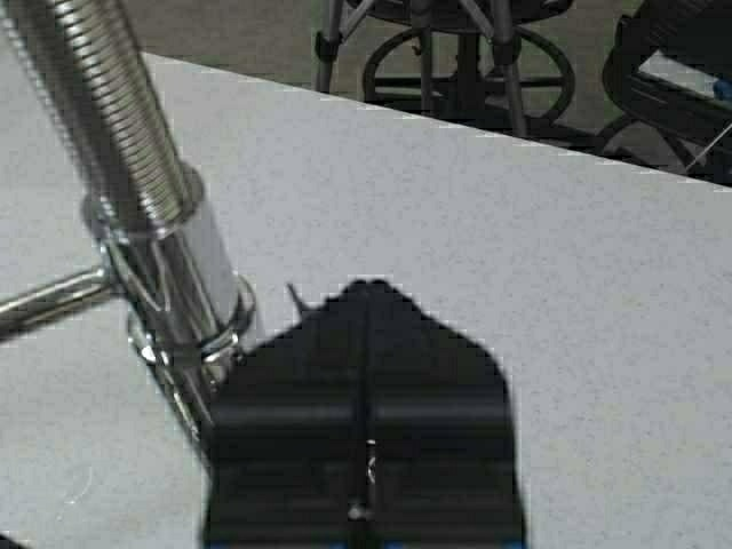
<question>the depth at the surface at [567, 315]?
Options: 87.2 cm | 143.9 cm | 52.8 cm</question>
<answer>52.8 cm</answer>
<question>Please report the distance between the lens and the surface at [564, 38].
Options: 92.3 cm | 198.9 cm</question>
<answer>198.9 cm</answer>
<question>Is it the surface at [710, 251] or the surface at [706, 424] that's closer to the camera?
Options: the surface at [710, 251] | the surface at [706, 424]</question>
<answer>the surface at [706, 424]</answer>
<question>Under 400 cm from the camera, the surface at [212, 48]?
Options: Yes | No</question>
<answer>Yes</answer>
<question>Compute the norm of the vector from the surface at [706, 424] to the surface at [212, 48].
Options: 190.8 cm | 50.7 cm | 26.1 cm | 98.3 cm</question>
<answer>190.8 cm</answer>
<question>From this vantage point, how far off is the surface at [309, 175]?
Options: 93.3 cm | 64.5 cm</question>
<answer>64.5 cm</answer>
